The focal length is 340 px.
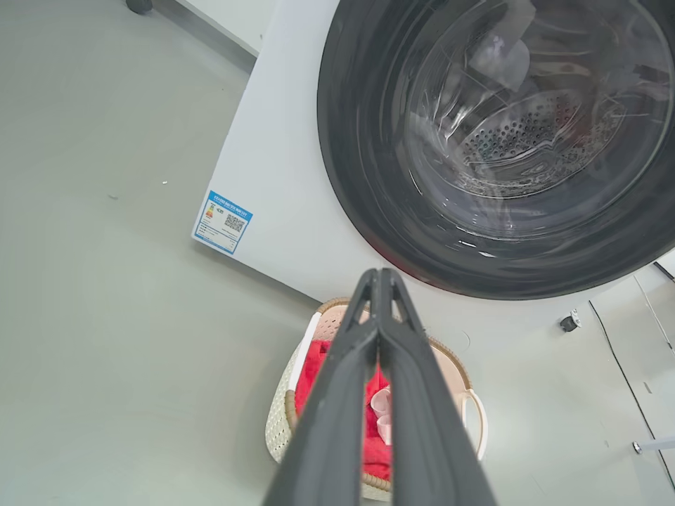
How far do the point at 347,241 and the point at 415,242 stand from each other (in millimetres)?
116

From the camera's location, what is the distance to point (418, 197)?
1.430 feet

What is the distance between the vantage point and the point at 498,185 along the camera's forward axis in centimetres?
44.3

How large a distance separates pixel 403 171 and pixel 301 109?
0.142m

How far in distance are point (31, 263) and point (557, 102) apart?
629mm

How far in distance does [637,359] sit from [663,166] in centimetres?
143.9

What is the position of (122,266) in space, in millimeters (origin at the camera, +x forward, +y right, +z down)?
(460, -270, 18)

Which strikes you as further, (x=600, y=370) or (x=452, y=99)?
(x=600, y=370)

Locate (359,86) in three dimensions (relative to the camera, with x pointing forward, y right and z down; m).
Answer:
(0.369, 0.025, -0.177)

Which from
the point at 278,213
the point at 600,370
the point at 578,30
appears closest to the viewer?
the point at 578,30

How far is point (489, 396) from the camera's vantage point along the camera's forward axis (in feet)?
2.286

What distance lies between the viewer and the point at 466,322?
0.602 meters

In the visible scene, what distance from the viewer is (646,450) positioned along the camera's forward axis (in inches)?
36.43

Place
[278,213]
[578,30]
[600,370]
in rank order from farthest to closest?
[600,370] > [278,213] > [578,30]

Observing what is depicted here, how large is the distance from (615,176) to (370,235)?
322mm

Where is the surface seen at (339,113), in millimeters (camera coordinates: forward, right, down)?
(395, 3, -157)

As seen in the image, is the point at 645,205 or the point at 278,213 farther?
the point at 278,213

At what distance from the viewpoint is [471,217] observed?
0.443 meters

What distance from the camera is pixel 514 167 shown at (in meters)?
0.438

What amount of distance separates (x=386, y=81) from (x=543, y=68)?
0.179 meters

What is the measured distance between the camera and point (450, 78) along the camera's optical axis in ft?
1.248

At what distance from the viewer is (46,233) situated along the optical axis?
43.5cm
